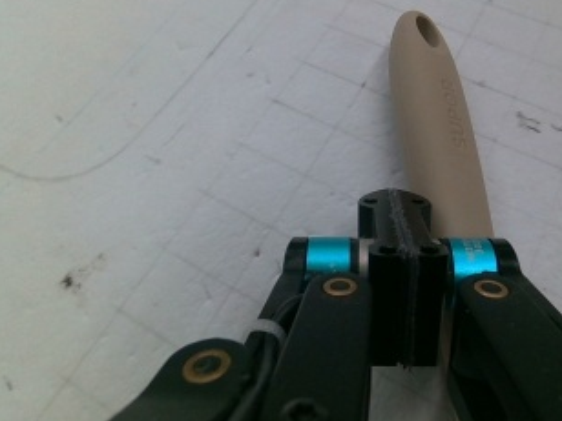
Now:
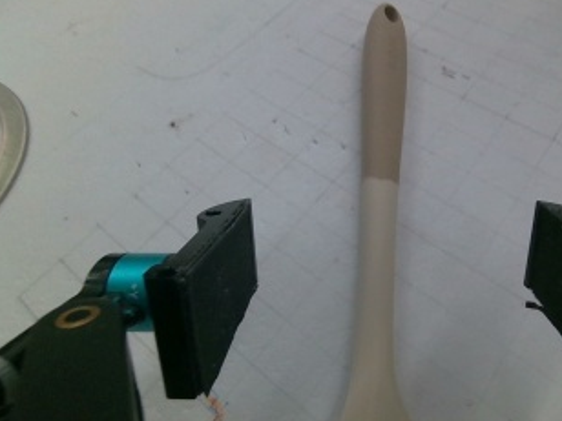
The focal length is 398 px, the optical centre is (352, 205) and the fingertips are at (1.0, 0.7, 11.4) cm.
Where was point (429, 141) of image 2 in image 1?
[532, 261]
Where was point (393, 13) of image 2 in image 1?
[427, 25]
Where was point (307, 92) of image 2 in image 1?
[304, 184]
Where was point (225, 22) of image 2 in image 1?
[138, 57]
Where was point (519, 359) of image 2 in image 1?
out of view
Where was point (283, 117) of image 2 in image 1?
[272, 242]
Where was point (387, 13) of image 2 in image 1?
[419, 26]
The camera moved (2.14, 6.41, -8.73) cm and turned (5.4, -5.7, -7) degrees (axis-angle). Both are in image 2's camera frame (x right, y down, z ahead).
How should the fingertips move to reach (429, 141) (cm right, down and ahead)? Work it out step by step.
Same point in image 1: (532, 261)
Lens distortion: small
With the camera's turn undone = (532, 261) rotated by (-5.4, 5.7, 7) degrees = (575, 330)
Shift in y = 330 - 141 = 189 px
Pixels from centre = 330 - 205 = 125 px
Depth = (focal length · move down - pixels from centre · move ahead) / shift = (398 · 6.41 - 125 · (-8.73)) / 189 = (2551.18 - (-1091.25)) / 189 = 3642.43 / 189 = 19.3 cm
Right of the camera = (x - centre x) · depth / focal length = (429 - 352) · 19.3 / 398 = 3.7 cm
Down from the camera = (y - centre y) · depth / focal length = (141 - 205) · 19.3 / 398 = -3.1 cm
From the fingertips = (right, down, depth) - fingertips = (3.7, -3.1, 19.3) - (1.0, 0.7, 11.4) = (2.7, -3.8, 7.9) cm
Between the fingers? no
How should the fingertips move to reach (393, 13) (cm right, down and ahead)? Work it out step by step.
Same point in image 1: (427, 25)
Lens distortion: small
With the camera's turn undone = (427, 25) rotated by (-5.4, 5.7, 7) degrees = (484, 77)
Shift in x = 484 - 393 = 91 px
Pixels from centre = 484 - 352 = 132 px
Depth = (focal length · move right - pixels from centre · move ahead) / shift = (398 · 2.14 - 132 · (-8.73)) / 91 = (851.72 - (-1152.36)) / 91 = 2004.08 / 91 = 22.0 cm
Right of the camera = (x - centre x) · depth / focal length = (393 - 352) · 22.0 / 398 = 2.3 cm
Down from the camera = (y - centre y) · depth / focal length = (13 - 205) · 22.0 / 398 = -10.6 cm
From the fingertips = (right, down, depth) - fingertips = (2.3, -10.6, 22.0) - (1.0, 0.7, 11.4) = (1.3, -11.3, 10.6) cm
Between the fingers? no
